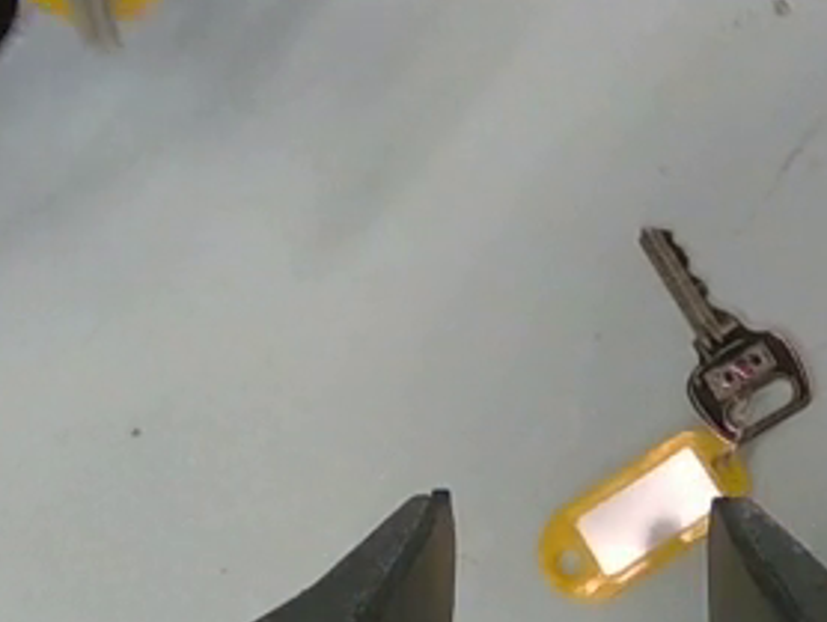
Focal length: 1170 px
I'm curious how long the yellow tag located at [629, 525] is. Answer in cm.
5 cm
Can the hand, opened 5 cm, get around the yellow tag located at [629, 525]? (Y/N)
Y
